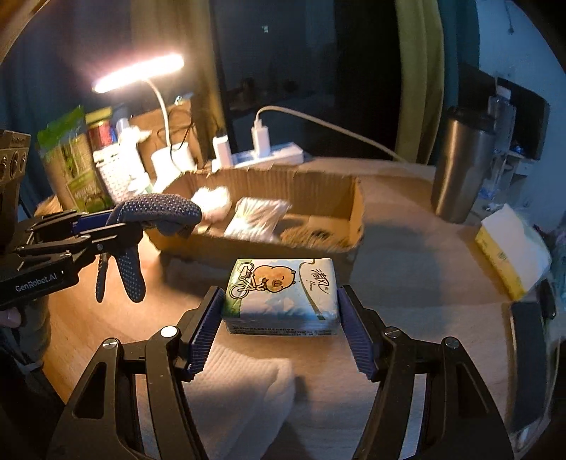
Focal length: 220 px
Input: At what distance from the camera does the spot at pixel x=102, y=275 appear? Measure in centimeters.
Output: 11.7
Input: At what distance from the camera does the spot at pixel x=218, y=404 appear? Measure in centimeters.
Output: 12.0
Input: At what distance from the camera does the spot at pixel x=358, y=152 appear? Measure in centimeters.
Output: 86.9
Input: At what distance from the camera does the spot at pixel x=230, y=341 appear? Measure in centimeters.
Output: 18.4
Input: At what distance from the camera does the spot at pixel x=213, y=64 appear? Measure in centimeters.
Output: 40.4
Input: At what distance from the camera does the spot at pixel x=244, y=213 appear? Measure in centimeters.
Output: 27.1
